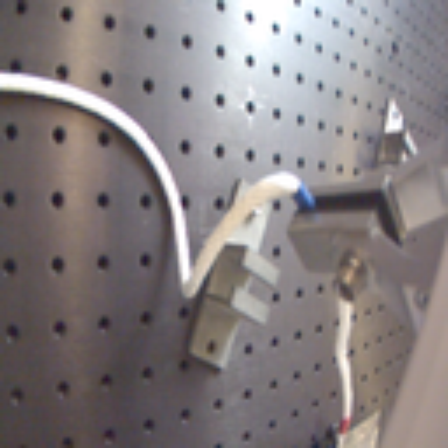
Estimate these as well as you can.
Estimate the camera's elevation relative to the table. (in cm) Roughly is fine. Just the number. 19
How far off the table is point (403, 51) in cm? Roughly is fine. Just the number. 0
